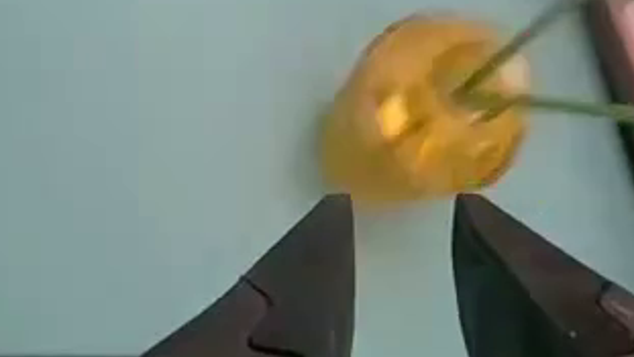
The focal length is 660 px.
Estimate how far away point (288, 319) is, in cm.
6.5
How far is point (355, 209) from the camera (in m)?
0.308
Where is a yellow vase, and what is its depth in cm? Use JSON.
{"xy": [412, 143], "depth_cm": 25.3}
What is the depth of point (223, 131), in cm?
29.7
